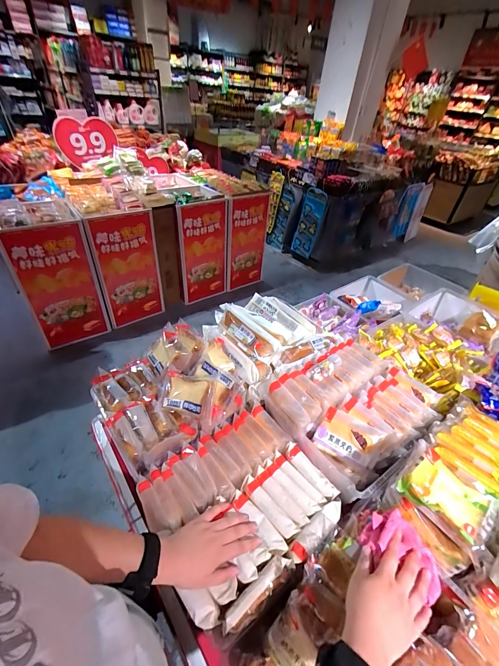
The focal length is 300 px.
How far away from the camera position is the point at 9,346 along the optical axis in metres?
1.75

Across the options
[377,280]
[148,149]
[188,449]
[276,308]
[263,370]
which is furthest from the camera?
[148,149]

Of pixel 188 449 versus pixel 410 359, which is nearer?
pixel 188 449

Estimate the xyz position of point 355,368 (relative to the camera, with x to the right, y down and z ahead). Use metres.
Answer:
(0.256, 0.085, 0.716)

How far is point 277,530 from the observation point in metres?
0.52

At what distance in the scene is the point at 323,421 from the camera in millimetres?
625

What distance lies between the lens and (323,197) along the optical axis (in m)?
2.55

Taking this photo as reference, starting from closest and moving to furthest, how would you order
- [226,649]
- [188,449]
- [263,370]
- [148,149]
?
[226,649], [188,449], [263,370], [148,149]

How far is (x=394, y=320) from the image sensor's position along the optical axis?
3.097 ft

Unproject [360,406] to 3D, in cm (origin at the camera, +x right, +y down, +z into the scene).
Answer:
(23.6, 15.7, 63.2)

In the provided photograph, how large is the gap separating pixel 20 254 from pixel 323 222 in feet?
7.46

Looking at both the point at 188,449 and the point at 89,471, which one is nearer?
the point at 188,449

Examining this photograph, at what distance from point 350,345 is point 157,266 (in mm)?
1436

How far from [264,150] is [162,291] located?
5.123ft

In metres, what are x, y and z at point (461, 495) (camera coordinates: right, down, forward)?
(0.318, 0.244, 0.446)

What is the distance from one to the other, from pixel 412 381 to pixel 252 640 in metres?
0.56

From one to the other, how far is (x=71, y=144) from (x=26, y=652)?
2.03 metres

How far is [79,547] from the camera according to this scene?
0.37m

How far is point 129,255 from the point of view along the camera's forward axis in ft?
5.58

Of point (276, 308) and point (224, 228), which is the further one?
point (224, 228)

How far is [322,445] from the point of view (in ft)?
2.04

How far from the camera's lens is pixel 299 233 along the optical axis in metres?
2.77

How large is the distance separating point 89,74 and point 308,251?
2.04m
